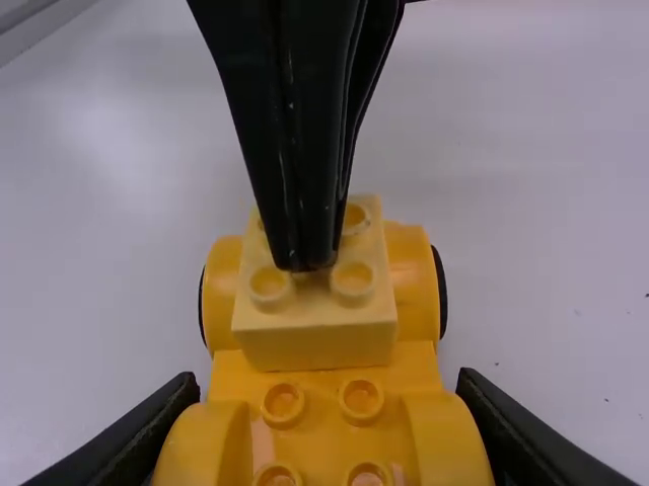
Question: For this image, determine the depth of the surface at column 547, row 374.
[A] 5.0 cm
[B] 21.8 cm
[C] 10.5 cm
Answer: [C]

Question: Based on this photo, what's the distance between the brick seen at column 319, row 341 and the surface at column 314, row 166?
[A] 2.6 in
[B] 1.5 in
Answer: [B]

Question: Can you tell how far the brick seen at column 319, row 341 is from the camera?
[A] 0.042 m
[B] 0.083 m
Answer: [B]

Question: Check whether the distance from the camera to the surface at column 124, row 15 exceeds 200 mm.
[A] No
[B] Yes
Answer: [B]

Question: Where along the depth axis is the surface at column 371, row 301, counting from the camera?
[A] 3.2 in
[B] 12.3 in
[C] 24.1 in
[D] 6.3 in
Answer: [A]

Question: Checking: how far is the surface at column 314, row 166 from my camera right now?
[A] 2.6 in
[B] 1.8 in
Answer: [A]

